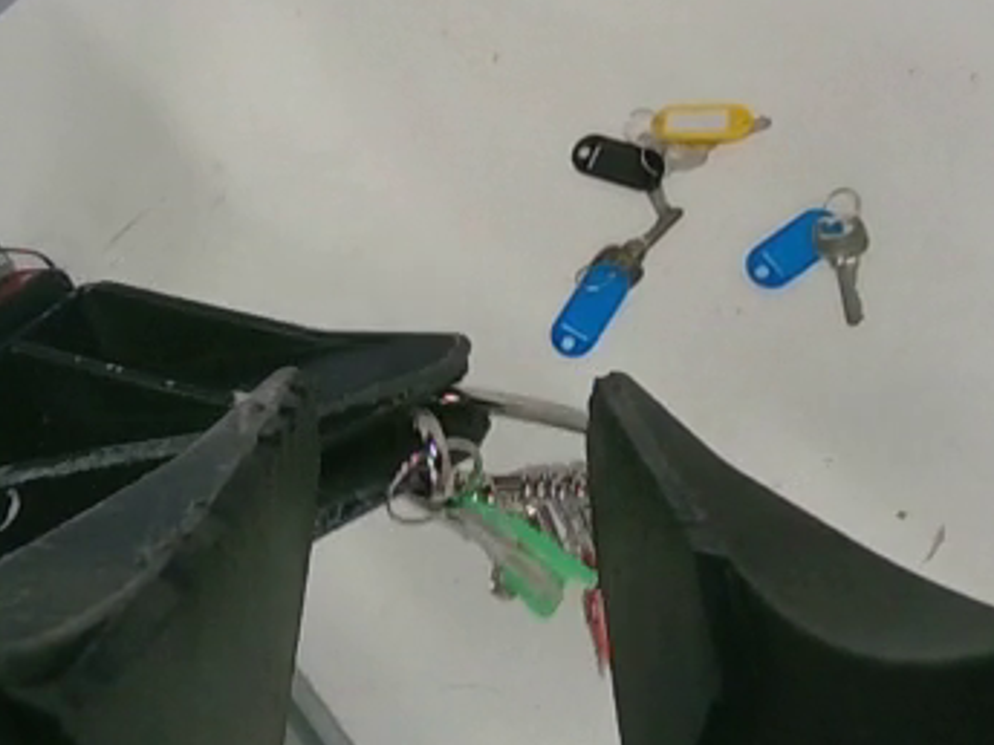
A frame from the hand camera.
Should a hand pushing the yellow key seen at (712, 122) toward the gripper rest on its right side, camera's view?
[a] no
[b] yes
b
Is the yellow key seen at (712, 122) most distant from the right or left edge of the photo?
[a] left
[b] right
a
